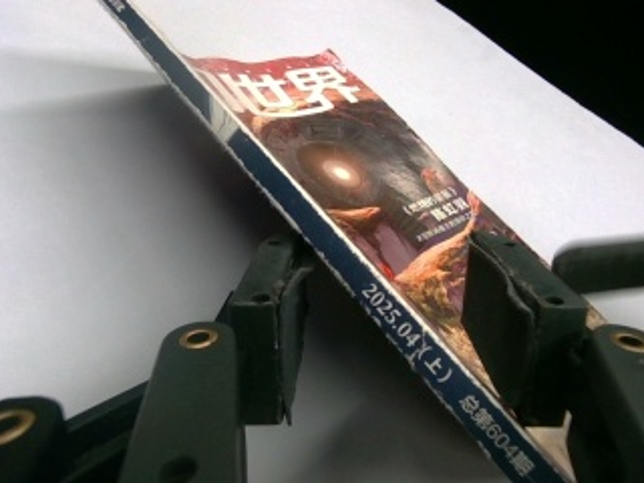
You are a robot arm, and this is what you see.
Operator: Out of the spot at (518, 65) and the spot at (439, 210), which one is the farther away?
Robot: the spot at (518, 65)
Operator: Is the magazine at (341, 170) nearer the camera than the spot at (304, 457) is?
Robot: no
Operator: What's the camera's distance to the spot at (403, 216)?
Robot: ~214 millimetres
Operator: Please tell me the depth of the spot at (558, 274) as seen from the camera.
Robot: ~168 millimetres
